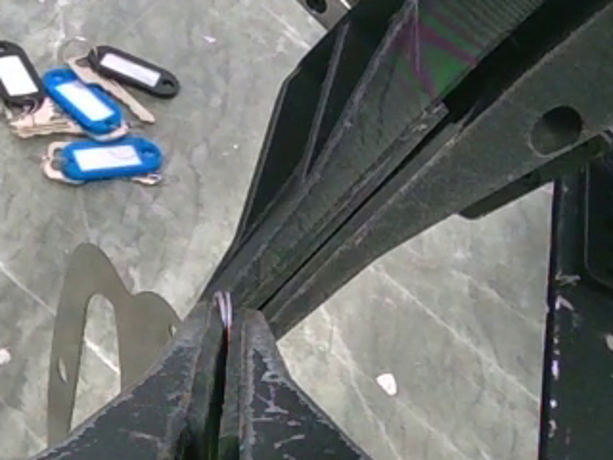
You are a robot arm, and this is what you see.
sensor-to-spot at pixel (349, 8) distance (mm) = 197
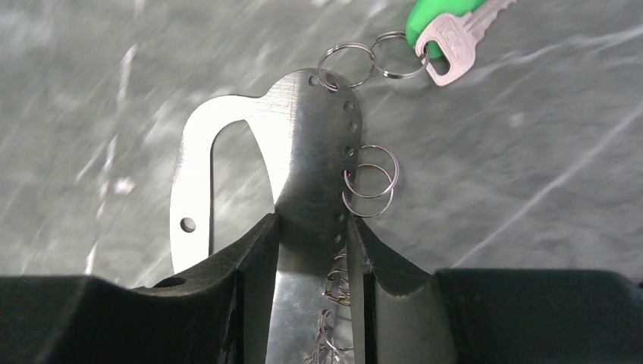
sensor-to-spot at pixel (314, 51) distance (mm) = 133
